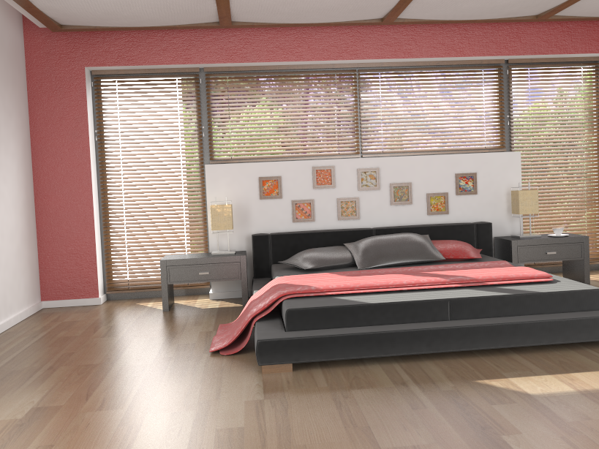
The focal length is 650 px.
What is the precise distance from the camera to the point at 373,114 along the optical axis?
612 cm

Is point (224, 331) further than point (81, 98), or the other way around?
point (81, 98)

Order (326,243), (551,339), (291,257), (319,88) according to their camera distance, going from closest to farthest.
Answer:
(551,339), (291,257), (326,243), (319,88)

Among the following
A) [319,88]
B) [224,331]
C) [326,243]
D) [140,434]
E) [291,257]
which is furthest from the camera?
[319,88]

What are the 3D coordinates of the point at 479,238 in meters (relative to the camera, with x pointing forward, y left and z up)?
(5.79, -1.61, -0.13)

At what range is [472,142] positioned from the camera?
6.27 meters

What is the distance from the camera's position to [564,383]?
302 cm

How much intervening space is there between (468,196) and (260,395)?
353 centimetres

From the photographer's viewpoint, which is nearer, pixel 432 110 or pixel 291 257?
pixel 291 257

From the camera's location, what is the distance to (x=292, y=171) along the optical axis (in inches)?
229

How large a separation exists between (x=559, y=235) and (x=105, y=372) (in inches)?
157

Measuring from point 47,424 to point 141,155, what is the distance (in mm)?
3469

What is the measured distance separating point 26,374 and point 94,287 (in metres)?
2.21

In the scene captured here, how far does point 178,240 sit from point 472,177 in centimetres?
277

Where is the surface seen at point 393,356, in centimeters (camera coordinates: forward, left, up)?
(364, -53, -74)

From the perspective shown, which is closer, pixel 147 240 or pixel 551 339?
pixel 551 339

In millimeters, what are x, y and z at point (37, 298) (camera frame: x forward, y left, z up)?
(5709, 2278, -645)

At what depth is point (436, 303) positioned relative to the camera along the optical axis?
3617mm

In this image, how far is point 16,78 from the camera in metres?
5.43

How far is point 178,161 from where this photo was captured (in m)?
6.06

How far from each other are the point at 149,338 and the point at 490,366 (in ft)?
7.36

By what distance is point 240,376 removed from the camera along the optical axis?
11.1 feet

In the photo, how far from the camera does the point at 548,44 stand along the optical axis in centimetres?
603
